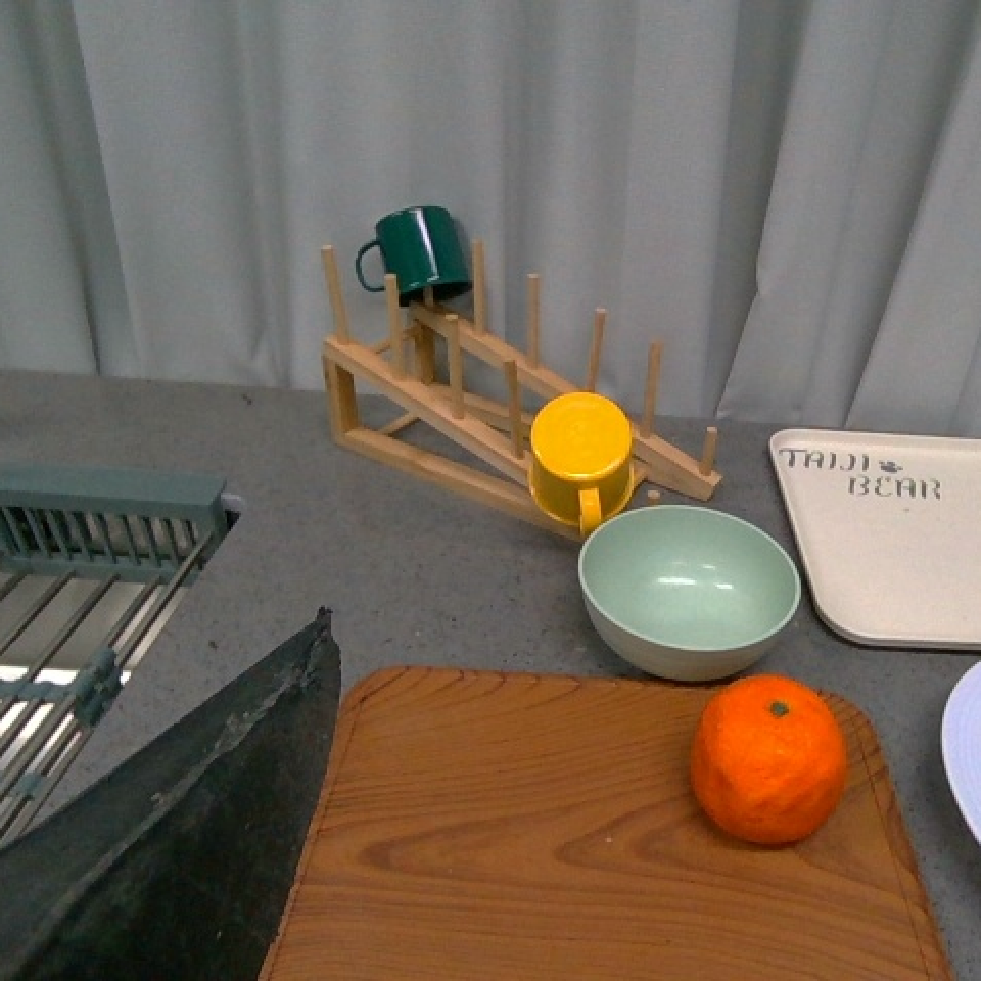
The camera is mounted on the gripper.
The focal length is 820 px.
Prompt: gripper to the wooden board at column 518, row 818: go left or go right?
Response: left

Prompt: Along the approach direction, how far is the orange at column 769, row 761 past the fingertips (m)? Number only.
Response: 0.181

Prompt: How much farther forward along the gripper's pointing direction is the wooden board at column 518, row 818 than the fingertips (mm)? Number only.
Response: 195

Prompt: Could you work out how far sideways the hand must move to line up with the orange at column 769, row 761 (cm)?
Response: right by 6.8

